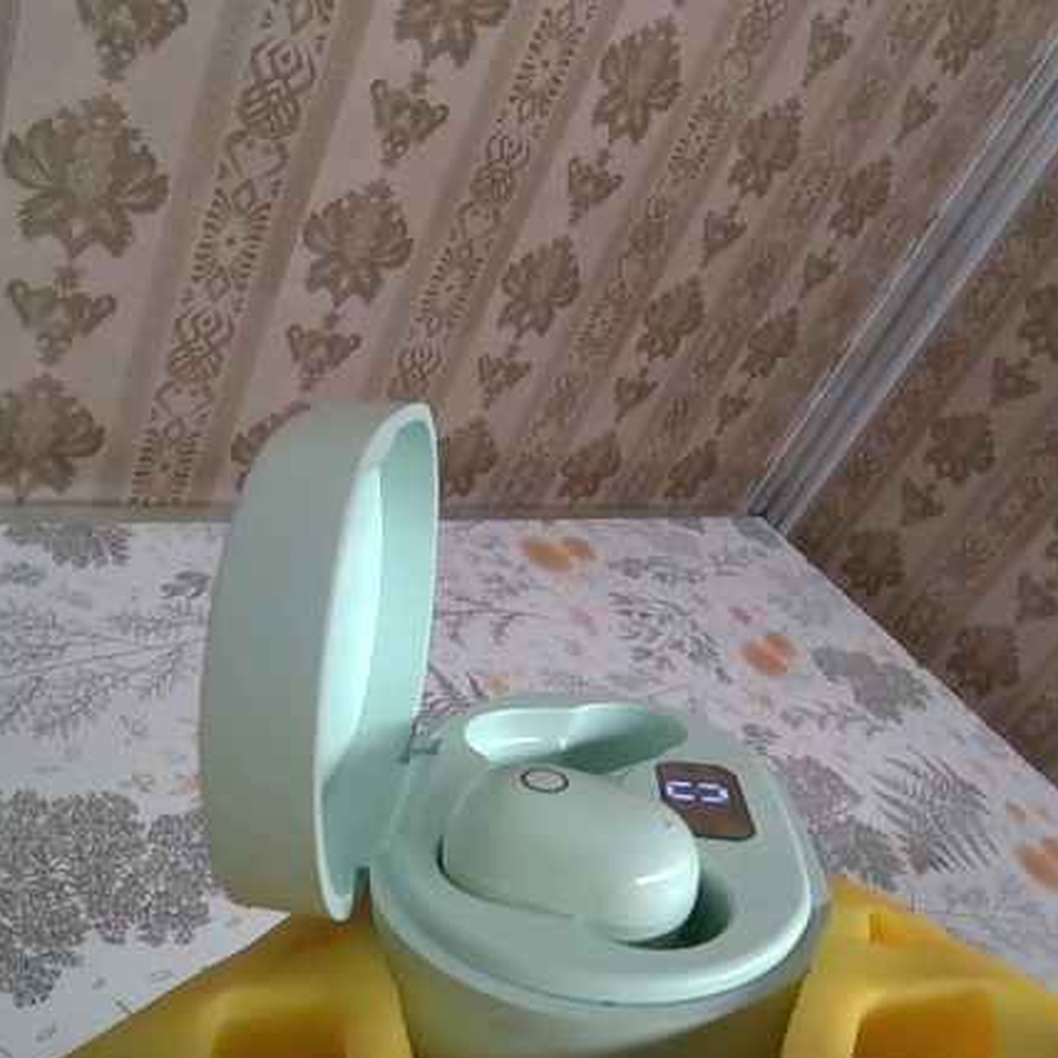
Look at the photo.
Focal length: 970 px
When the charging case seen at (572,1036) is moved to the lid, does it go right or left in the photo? left
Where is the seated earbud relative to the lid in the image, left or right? right
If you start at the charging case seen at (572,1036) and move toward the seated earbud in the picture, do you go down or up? up
